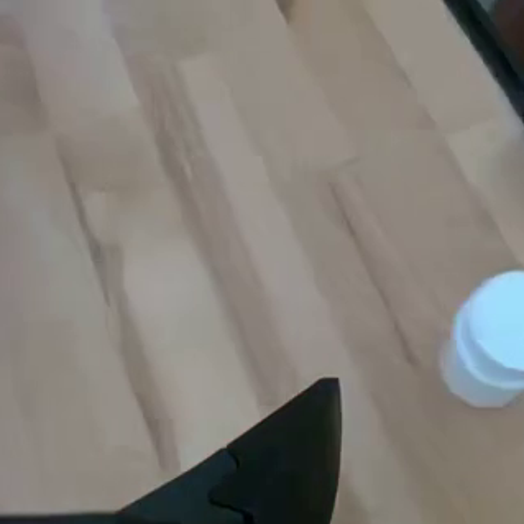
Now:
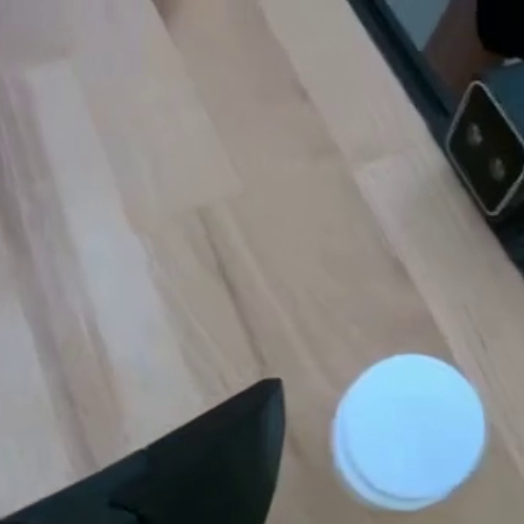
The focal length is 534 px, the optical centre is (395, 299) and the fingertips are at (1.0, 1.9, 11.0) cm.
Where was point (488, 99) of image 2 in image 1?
out of view
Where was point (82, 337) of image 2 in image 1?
[243, 273]
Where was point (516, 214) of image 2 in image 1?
out of view
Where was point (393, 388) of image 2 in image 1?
[503, 296]
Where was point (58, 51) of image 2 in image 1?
[201, 44]
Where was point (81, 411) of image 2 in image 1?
[247, 329]
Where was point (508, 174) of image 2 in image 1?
out of view
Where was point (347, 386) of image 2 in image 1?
[452, 315]
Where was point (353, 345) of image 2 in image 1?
[454, 282]
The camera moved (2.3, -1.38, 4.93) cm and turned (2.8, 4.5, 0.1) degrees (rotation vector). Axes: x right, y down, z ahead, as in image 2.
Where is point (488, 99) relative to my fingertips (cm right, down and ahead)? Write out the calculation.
Match in image 1: out of view, so can't triangulate
Estimated depth: about 18.2 cm
Right of the camera = (x - centre x) * depth / focal length = (488 - 395) * 18.2 / 534 = 3.2 cm
Down from the camera = (y - centre y) * depth / focal length = (99 - 299) * 18.2 / 534 = -6.8 cm
Offset = (right, down, depth) - fingertips = (3.2, -6.8, 18.2) - (1.0, 1.9, 11.0) = (2.2, -8.7, 7.2) cm
Between the fingers? no
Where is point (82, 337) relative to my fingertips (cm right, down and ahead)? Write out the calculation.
Match in image 1: (243, 273)
Lens distortion: small
Without the rotation = (243, 273) rotated by (-2.8, -4.5, -0.1) degrees = (197, 299)
Parallax in x = 197 - 82 = 115 px
Pixels from centre = 197 - 395 = -198 px
Depth = (focal length * move right - pixels from centre * move ahead) / parallax = (534 * 2.3 - (-198) * 4.93) / 115 = (1228.2 - (-976.14)) / 115 = 2204.34 / 115 = 19.2 cm
Right of the camera = (x - centre x) * depth / focal length = (82 - 395) * 19.2 / 534 = -11.3 cm
Down from the camera = (y - centre y) * depth / focal length = (337 - 299) * 19.2 / 534 = 1.4 cm
Offset = (right, down, depth) - fingertips = (-11.3, 1.4, 19.2) - (1.0, 1.9, 11.0) = (-12.3, -0.5, 8.2) cm
Between the fingers? no
